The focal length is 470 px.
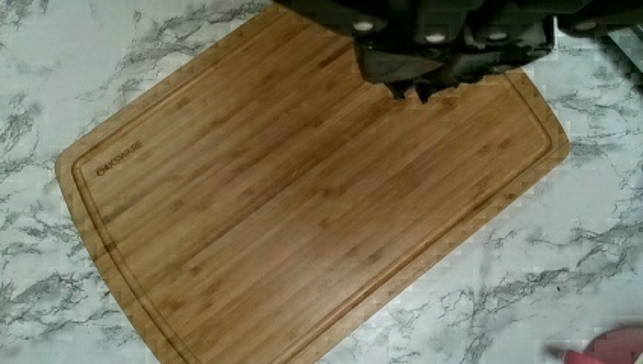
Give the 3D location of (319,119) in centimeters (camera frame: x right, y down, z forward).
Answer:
(-0.9, -5.5, 44.1)

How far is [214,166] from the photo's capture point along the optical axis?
43.5 cm

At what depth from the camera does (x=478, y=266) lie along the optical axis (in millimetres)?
420

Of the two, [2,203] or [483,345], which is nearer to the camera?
[483,345]

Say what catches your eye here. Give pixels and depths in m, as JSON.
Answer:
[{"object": "bamboo cutting board", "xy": [304, 197], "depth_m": 0.425}]

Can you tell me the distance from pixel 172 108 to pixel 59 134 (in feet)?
0.386

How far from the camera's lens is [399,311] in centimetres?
41.1

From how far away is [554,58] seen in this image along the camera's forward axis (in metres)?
0.465

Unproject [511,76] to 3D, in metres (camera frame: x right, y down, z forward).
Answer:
(0.173, -0.095, 0.443)

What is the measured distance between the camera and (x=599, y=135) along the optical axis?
0.447m

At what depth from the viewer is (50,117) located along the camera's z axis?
1.530ft

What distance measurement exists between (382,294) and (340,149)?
13.6 centimetres

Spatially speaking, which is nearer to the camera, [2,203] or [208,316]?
[208,316]

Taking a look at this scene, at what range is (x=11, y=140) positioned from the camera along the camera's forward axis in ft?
1.515

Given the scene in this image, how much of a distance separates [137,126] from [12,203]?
0.457 feet

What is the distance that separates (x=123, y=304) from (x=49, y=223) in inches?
4.31

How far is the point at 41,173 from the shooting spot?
0.452 metres
